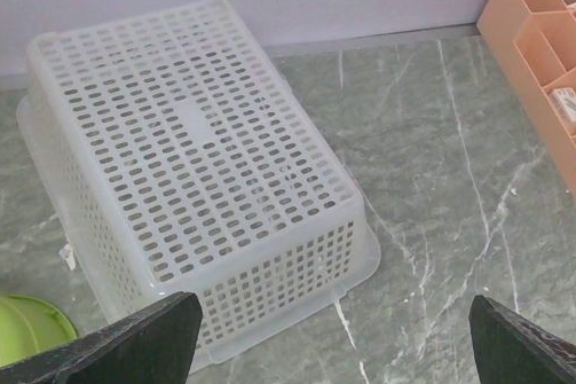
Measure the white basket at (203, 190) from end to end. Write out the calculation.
Real size ≈ 32.3 cm
Opposite edges: (117, 22), (272, 333)
Size in pixels = √((272 − 117)² + (333 − 22)²) = 347 px
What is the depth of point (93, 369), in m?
0.091
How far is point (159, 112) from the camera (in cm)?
42.4
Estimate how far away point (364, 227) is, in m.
0.458
